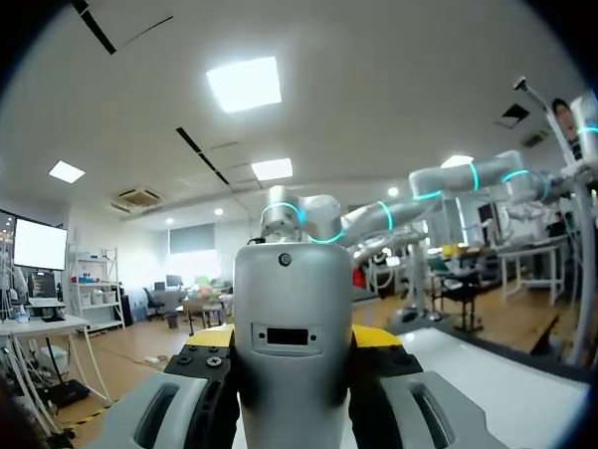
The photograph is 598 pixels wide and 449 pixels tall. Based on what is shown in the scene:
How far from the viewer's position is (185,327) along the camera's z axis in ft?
11.532

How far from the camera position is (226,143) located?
96.68 inches

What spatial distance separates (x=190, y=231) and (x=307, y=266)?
18.522ft

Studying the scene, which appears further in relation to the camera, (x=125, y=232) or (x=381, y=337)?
(x=125, y=232)

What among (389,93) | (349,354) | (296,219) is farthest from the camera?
(389,93)

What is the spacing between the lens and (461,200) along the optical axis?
4272 millimetres

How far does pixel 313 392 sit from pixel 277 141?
2.834 m

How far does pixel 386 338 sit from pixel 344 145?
123.79 inches

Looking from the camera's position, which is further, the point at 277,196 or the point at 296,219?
the point at 277,196

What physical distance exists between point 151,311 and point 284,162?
15.809ft

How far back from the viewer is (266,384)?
0.065 metres

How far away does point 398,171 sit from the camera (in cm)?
386.5

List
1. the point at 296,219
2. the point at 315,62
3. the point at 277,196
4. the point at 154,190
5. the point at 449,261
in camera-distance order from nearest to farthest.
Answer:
1. the point at 296,219
2. the point at 277,196
3. the point at 315,62
4. the point at 154,190
5. the point at 449,261

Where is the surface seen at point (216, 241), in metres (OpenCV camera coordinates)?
(-2.078, 0.411, 5.021)

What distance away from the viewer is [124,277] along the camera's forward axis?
140.12 inches

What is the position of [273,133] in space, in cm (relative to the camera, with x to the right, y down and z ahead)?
(-31.9, -113.5, 245.4)

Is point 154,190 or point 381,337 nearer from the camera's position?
point 381,337

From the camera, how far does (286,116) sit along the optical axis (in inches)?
85.41

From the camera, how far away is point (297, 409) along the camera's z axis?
0.198ft

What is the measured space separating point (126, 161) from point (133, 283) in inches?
128.30

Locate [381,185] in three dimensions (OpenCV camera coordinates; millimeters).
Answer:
(1839, -882, 4412)

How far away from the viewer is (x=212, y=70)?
1.266m

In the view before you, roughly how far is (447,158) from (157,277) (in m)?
7.357
